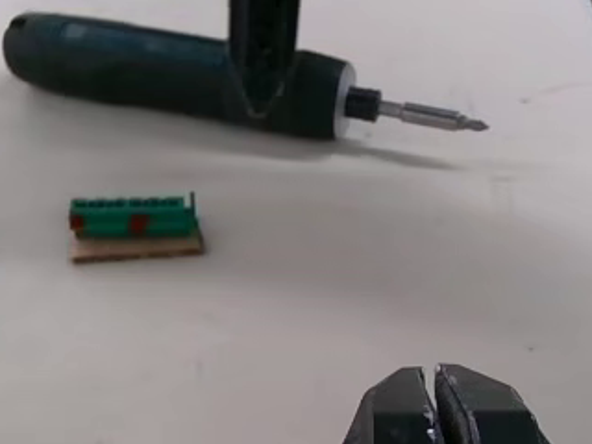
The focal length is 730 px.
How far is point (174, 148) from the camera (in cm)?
33.9
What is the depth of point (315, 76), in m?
0.334
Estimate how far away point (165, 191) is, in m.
0.316
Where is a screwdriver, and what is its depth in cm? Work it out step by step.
Pixel: (95, 60)
Opposite edges: (4, 44), (484, 124)
Apparent span = √((484 - 4)² + (124 - 44)²) = 487 px
True span ≈ 23.6 cm
Depth = focal length × true span / apparent span = 730 × 23.6 / 487 = 35.4 cm
